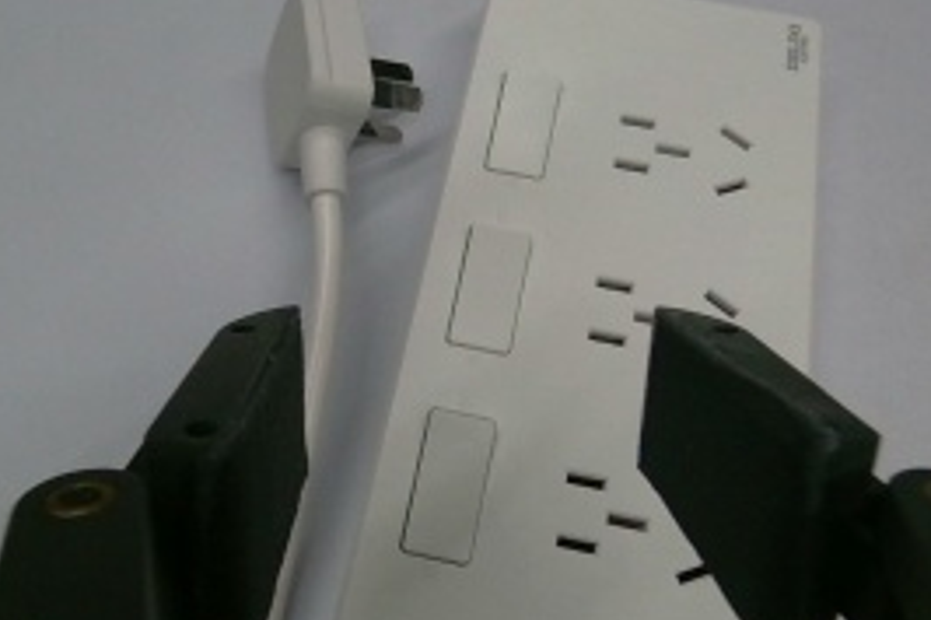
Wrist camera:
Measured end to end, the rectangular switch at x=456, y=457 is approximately one inch.
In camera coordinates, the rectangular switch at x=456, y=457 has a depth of six inches.
